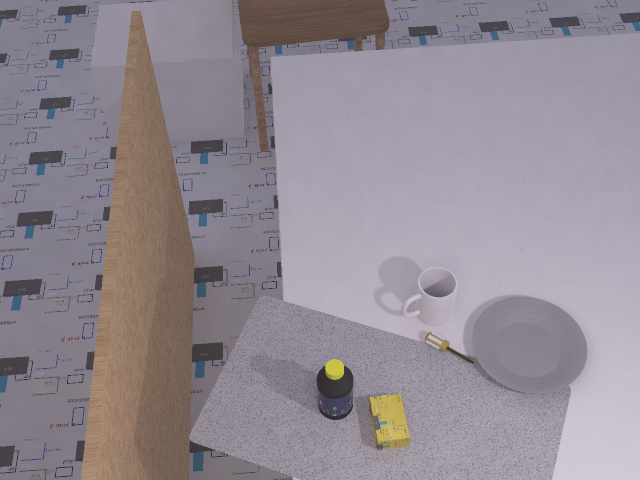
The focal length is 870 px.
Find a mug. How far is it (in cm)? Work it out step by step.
Position in the image: (431, 306)
Opposite edges: (422, 322), (443, 268)
Span in the image = sqrt((443 - 422)^2 + (322 - 268)^2) = 58 px
Real span ≈ 10.5 cm
Depth = focal length * real span / span in the image = 870 * 10.5 / 58 = 157.5 cm
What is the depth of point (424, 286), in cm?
157.9
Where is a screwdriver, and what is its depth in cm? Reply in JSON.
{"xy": [442, 345], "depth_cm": 152.3}
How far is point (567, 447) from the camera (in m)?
1.420
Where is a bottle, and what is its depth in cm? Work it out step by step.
Position in the image: (335, 390)
Opposite edges: (317, 389), (352, 389)
Span in the image = 352 - 317 = 35 px
Real span ≈ 5.6 cm
Depth = focal length * real span / span in the image = 870 * 5.6 / 35 = 139.2 cm
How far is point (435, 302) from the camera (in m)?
1.514
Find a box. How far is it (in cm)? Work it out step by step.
Position in the image: (389, 421)
Opposite edges: (384, 395), (394, 447)
Span in the image = sqrt((394 - 384)^2 + (447 - 395)^2) = 53 px
Real span ≈ 8.6 cm
Depth = focal length * real span / span in the image = 870 * 8.6 / 53 = 141.2 cm
